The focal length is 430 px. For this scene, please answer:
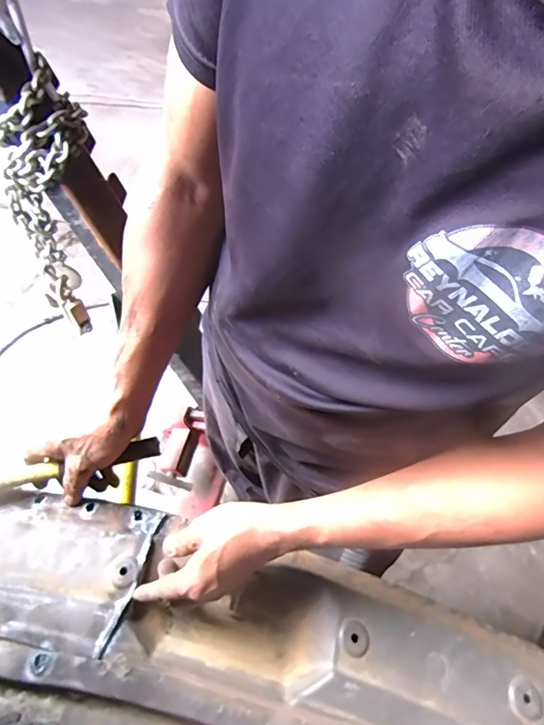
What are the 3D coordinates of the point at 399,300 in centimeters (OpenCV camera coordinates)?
(7.3, -3.6, 24.3)

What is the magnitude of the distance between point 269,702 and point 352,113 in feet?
1.592

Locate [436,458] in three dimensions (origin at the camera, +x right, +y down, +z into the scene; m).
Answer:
(0.138, 0.080, 0.365)

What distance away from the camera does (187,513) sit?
103.2 cm

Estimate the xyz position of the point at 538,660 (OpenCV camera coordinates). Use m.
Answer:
(0.276, 0.308, 0.462)

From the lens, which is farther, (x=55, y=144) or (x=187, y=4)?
(x=55, y=144)

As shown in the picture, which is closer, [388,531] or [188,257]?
[388,531]

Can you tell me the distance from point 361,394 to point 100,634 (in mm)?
347

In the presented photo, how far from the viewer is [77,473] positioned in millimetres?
450

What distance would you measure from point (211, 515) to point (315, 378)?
184 millimetres

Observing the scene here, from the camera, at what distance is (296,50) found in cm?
19.1

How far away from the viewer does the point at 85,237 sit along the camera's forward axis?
850 mm

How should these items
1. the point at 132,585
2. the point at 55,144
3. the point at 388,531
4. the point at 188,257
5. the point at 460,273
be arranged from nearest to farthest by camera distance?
the point at 460,273
the point at 388,531
the point at 188,257
the point at 132,585
the point at 55,144

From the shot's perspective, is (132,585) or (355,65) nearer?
(355,65)

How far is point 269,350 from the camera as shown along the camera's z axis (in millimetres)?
332

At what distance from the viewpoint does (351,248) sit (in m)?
0.240

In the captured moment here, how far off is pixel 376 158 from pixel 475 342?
0.105 meters

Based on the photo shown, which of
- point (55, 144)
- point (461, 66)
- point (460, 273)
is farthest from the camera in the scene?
point (55, 144)

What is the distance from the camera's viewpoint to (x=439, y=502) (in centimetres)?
34.0

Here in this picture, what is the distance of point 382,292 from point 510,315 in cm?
6.9

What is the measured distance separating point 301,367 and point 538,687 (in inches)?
16.63

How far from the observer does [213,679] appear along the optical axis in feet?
1.381

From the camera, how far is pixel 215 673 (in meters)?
0.427
